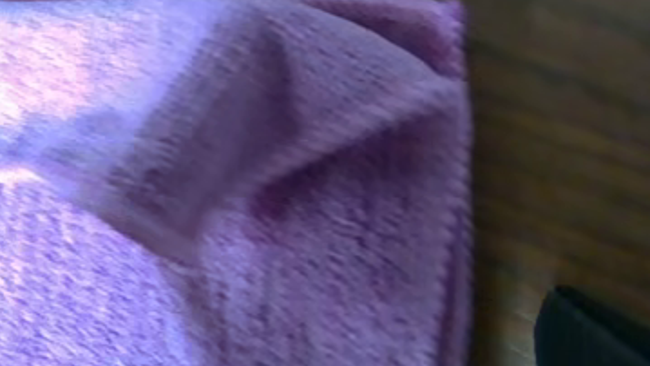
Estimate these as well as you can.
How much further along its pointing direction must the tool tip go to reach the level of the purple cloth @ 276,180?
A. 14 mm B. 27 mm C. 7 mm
B. 27 mm
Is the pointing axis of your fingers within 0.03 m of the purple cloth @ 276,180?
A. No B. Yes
B. Yes
